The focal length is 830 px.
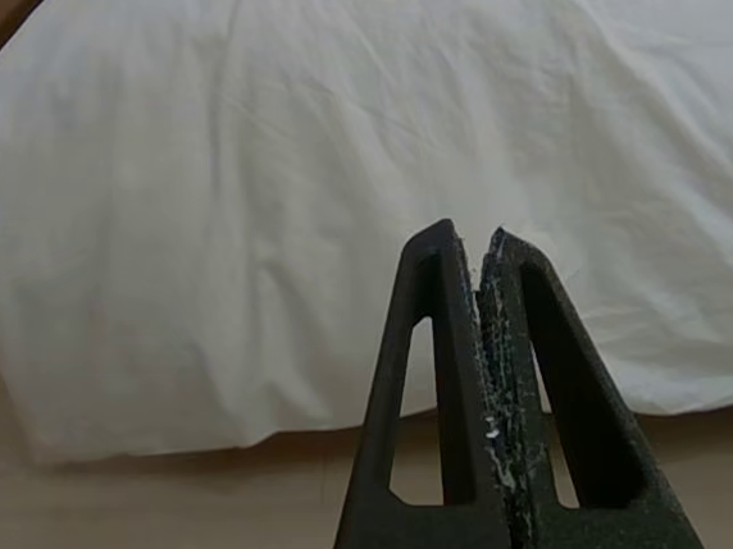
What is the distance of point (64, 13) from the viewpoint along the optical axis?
724mm

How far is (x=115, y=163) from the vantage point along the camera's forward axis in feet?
2.37

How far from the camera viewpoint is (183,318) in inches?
30.07

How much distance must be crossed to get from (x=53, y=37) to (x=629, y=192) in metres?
0.51

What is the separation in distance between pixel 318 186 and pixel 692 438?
57.1 centimetres

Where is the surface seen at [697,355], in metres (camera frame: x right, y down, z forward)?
(0.309, 0.075, 0.754)

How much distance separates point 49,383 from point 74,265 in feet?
0.48

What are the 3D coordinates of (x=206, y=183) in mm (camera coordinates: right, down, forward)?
(-135, -78, 722)

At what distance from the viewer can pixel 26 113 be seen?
2.369ft

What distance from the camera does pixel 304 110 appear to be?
699 mm

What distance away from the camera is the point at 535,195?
0.71 metres

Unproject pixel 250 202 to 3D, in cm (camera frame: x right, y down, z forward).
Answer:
(-9.9, -6.2, 72.5)

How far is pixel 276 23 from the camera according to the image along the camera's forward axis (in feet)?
2.27

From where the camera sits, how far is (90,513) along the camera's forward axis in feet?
3.10

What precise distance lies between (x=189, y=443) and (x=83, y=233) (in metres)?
0.25

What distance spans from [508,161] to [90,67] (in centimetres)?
35.8

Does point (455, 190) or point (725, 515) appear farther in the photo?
point (725, 515)

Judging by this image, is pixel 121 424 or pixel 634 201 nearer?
pixel 634 201

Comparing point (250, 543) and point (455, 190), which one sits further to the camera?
point (250, 543)

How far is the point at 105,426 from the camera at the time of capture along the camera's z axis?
2.829ft

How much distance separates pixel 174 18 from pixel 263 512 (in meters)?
0.53
